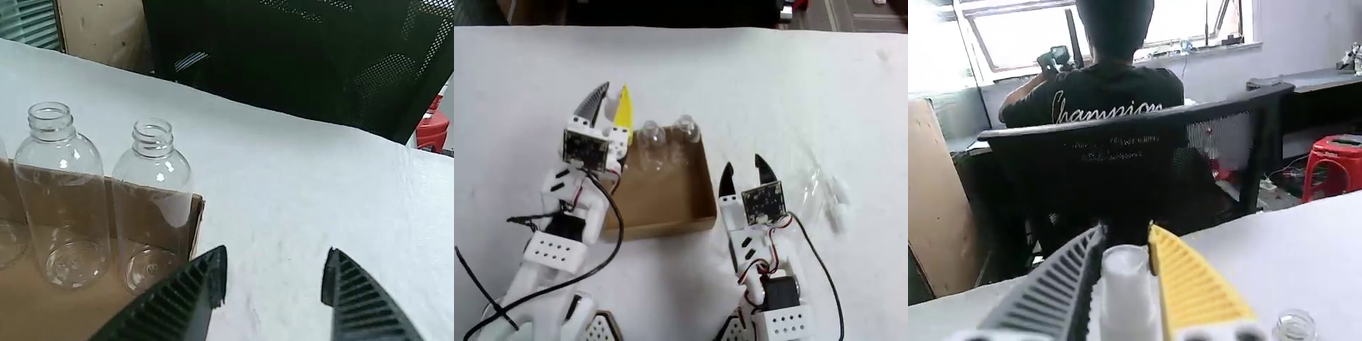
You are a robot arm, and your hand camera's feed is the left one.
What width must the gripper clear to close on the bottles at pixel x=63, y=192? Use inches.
1.6 inches
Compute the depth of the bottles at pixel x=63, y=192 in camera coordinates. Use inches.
7.7 inches
